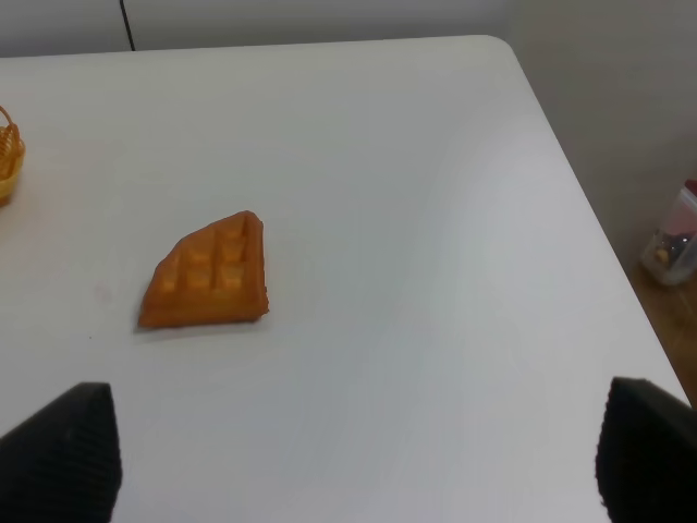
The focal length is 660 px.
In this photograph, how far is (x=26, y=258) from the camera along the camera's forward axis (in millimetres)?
495

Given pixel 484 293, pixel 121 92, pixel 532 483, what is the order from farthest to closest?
pixel 121 92 > pixel 484 293 > pixel 532 483

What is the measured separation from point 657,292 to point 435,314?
119.3 centimetres

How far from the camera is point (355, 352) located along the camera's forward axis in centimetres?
45.2

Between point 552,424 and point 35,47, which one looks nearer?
point 552,424

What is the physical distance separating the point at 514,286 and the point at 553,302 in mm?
30

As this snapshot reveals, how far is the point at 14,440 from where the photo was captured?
9.2 cm

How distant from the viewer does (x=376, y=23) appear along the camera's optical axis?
2.419 feet

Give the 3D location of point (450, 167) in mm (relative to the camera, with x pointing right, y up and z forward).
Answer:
(87, 84, 583)

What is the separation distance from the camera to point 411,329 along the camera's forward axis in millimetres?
467

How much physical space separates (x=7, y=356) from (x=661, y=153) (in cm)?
100.4

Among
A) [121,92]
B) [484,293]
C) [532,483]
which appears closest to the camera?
[532,483]

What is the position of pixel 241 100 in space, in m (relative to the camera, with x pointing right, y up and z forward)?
(-0.104, 0.154, 0.634)

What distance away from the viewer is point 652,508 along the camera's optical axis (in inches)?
4.18

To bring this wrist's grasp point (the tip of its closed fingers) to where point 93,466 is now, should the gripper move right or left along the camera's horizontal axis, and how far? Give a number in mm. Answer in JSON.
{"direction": "left", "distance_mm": 43}

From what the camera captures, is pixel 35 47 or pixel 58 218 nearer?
pixel 58 218

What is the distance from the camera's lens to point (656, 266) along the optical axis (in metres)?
1.44

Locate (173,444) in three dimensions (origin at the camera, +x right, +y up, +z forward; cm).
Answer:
(-10.7, -11.0, 40.4)

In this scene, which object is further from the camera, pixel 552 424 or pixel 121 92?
pixel 121 92

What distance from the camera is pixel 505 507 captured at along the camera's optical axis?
38.6 centimetres

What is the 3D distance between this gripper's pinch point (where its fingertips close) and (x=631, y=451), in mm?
45

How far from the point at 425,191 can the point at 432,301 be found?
11.8 cm

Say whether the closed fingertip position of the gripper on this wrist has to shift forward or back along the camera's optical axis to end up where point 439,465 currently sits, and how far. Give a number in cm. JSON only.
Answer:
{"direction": "forward", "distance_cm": 28.1}

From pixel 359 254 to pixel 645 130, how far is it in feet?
2.33

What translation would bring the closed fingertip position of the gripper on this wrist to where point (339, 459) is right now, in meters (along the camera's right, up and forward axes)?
(-0.009, -0.089, 0.281)

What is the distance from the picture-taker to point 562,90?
36.29 inches

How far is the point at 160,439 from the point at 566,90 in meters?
0.75
